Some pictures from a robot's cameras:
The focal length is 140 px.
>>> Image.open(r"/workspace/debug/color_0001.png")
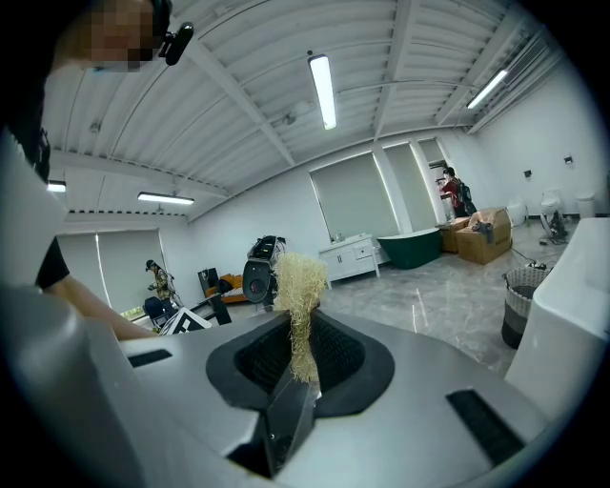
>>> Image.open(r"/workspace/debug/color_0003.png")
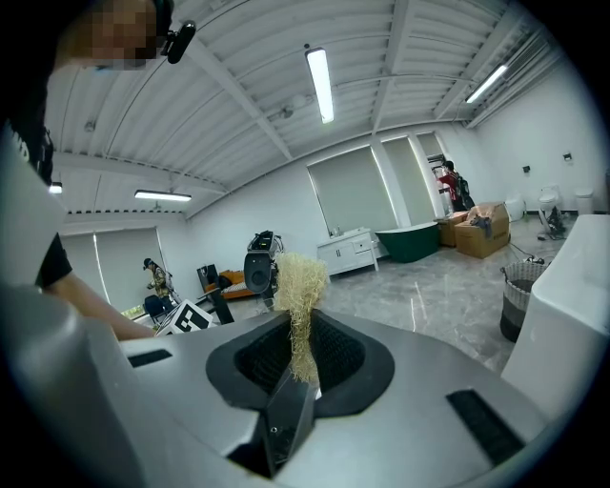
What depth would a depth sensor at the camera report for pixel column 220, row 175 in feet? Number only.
9.5

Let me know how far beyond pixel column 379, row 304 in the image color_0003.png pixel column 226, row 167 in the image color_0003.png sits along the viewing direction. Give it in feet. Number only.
3.8

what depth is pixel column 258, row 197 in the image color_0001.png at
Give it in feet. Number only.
11.4

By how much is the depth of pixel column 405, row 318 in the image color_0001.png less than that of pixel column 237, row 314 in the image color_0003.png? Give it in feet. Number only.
3.8

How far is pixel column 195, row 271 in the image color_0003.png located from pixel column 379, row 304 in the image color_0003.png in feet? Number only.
15.9

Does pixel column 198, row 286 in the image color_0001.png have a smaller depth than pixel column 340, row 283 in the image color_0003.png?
no

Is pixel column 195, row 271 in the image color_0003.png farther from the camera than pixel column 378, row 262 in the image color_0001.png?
yes

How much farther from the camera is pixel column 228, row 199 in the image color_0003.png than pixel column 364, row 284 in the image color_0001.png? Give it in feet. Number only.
4.1

